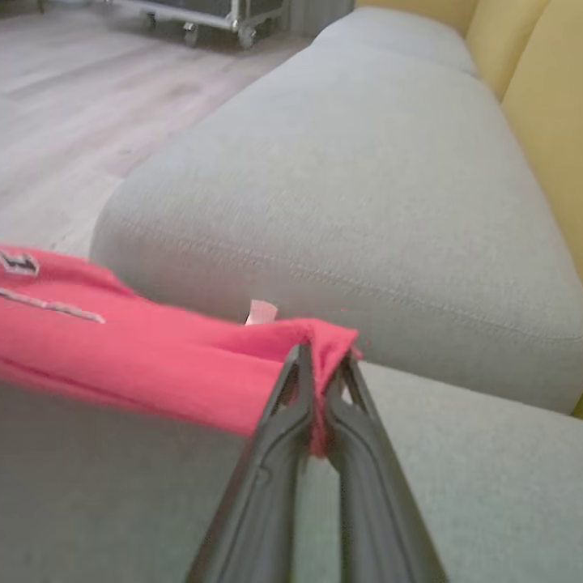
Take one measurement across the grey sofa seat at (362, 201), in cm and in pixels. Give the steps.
True size ≈ 49.8 cm
Endpoints: (167, 146), (570, 260)
Size in the image = √((570 − 167)² + (260 − 146)²) = 419 px
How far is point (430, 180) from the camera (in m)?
0.50
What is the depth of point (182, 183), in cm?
41.4
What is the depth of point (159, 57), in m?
1.88
